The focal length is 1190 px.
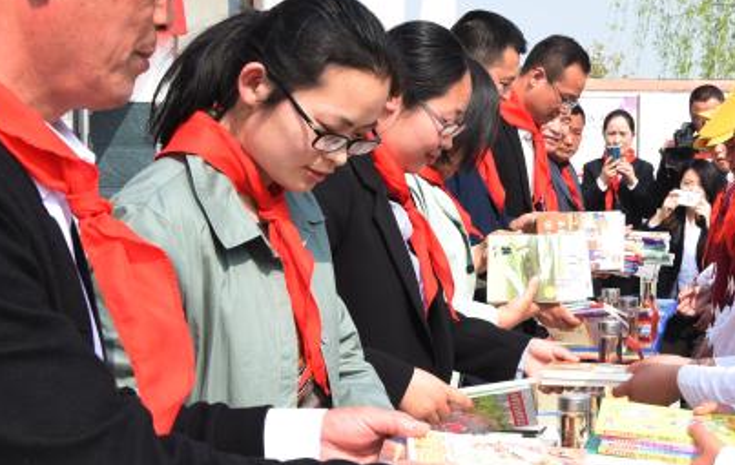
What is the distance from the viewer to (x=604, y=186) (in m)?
8.07

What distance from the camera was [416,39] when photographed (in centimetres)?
325

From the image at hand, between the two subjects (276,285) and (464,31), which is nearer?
(276,285)

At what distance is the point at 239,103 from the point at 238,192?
7.6 inches

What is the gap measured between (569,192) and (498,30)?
1783mm

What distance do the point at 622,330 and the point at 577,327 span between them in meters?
0.46

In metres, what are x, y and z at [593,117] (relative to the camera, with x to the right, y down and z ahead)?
(3.13, -1.59, 16.42)

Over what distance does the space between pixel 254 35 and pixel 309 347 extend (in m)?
0.60

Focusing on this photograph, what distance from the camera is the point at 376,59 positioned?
7.34 feet

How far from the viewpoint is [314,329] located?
2.20m

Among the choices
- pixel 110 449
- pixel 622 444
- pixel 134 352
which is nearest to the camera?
pixel 110 449

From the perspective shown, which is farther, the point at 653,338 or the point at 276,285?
the point at 653,338

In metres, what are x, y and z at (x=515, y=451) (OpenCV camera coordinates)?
(0.23, 0.34, 1.89)

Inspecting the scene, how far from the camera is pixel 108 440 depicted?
106cm

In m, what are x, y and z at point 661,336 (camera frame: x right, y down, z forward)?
(1.33, 0.47, 5.40)

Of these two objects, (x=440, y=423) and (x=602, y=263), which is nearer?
(x=440, y=423)

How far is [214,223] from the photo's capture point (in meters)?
2.00

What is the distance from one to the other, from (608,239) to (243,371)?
2.45 meters

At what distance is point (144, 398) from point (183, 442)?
0.46 m

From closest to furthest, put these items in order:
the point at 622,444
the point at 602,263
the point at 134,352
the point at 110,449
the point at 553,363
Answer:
the point at 110,449 → the point at 134,352 → the point at 622,444 → the point at 553,363 → the point at 602,263

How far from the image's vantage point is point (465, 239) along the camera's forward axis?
3.78m

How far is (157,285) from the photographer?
1622mm

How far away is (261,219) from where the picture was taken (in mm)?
2173
